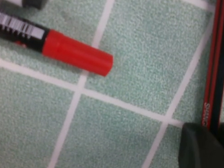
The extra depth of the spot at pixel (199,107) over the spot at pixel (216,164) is 3.4 centimetres.
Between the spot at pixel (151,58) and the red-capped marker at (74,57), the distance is 3.1 centimetres.
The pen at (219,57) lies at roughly 10.3 centimetres from the camera.
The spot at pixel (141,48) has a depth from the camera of 10.4 centimetres.
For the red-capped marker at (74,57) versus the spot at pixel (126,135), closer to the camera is the red-capped marker at (74,57).
